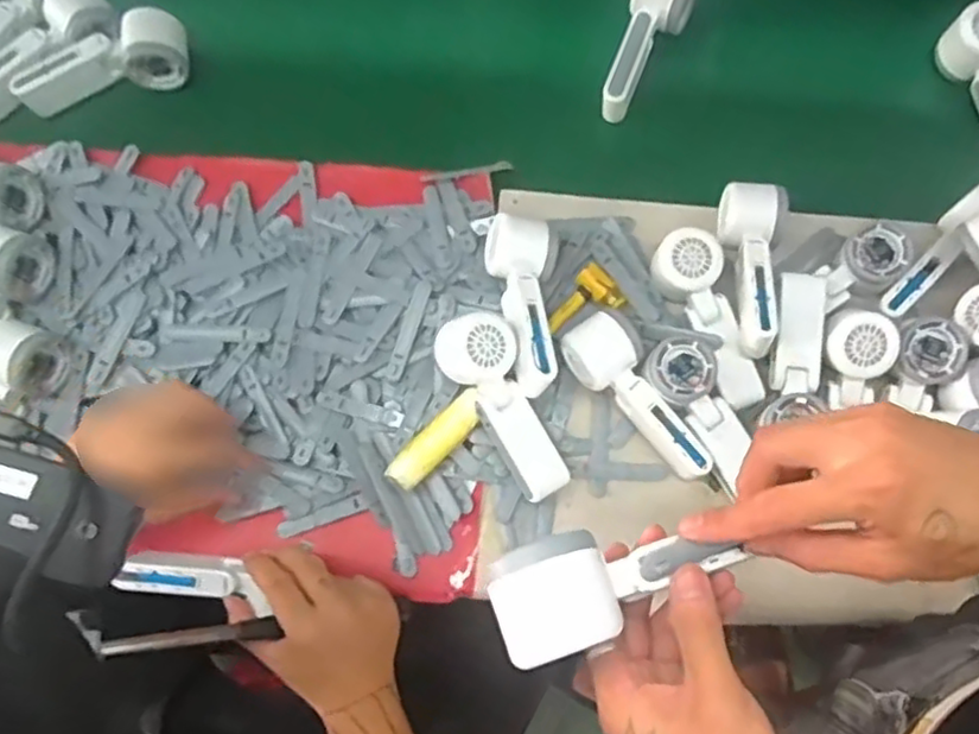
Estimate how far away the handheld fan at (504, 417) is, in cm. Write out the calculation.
Edge pixels: (454, 318), (566, 485)
Physical span: about 16.9 cm
Span in the image = sqrt((566 - 454)^2 + (485 - 318)^2) = 201 px
Focal length: about 770 px
Distance = focal length * physical span / span in the image = 770 * 16.9 / 201 = 64.7 cm
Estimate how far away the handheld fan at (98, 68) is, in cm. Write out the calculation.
Edge pixels: (10, 82), (189, 43)
Physical span: about 17.7 cm
Span in the image = sqrt((189 - 10)^2 + (82 - 43)^2) = 183 px
Distance = focal length * physical span / span in the image = 770 * 17.7 / 183 = 74.5 cm
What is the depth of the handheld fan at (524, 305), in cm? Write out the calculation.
Edge pixels: (518, 216), (525, 396)
Physical span: about 15.7 cm
Span in the image = sqrt((525 - 518)^2 + (396 - 216)^2) = 180 px
Distance = focal length * physical span / span in the image = 770 * 15.7 / 180 = 67.2 cm
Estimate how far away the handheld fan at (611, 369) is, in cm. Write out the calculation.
Edge pixels: (584, 320), (689, 481)
Physical span: about 16.7 cm
Span in the image = sqrt((689 - 584)^2 + (481 - 320)^2) = 192 px
Distance = focal length * physical span / span in the image = 770 * 16.7 / 192 = 67.0 cm
